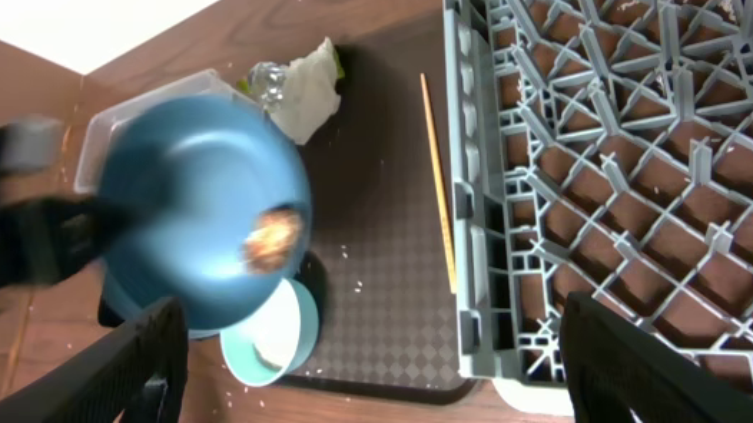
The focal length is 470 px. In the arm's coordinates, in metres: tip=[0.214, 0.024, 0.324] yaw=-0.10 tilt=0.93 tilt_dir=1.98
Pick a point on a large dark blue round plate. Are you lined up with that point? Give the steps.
Large dark blue round plate: pixel (202, 169)
Going straight down, the gripper lands at: (615, 330)
Error right in the image ≈ -0.305 m
Error up in the image ≈ 0.137 m
Image right, in the arm's axes = (cos(yaw), sin(yaw)) = (cos(-0.10), sin(-0.10)) = (0.995, -0.100)
Image up, in the arm's axes = (-sin(yaw), cos(yaw)) = (0.100, 0.995)
Move = error right * image right + error up * image up = -0.305 * (0.995, -0.100) + 0.137 * (0.100, 0.995) = (-0.290, 0.167) m
New position = tip + move = (0.214, 0.024) + (-0.290, 0.167) = (-0.076, 0.191) m
Distance to move = sqrt((-0.290)^2 + 0.167^2) = 0.335 m
Lined up (within 0.02 m)? 0.335 >= 0.02, so no
